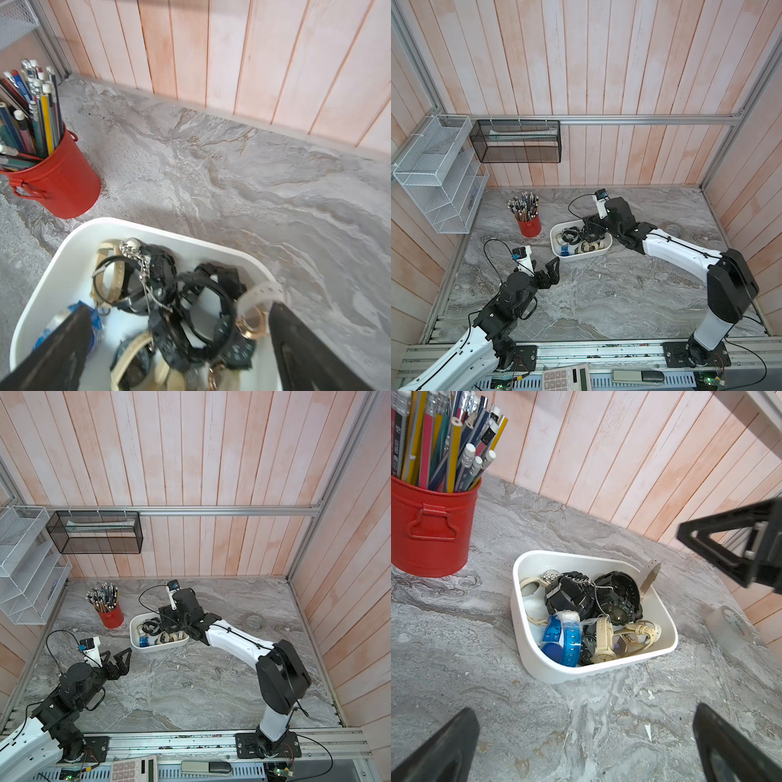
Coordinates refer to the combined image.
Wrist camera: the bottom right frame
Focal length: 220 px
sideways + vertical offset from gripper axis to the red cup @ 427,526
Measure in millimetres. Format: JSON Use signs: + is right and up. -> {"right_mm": -159, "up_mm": 43}
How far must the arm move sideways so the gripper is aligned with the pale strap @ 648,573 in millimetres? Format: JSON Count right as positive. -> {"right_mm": 99}
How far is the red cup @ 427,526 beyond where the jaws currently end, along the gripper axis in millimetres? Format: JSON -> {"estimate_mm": 162}
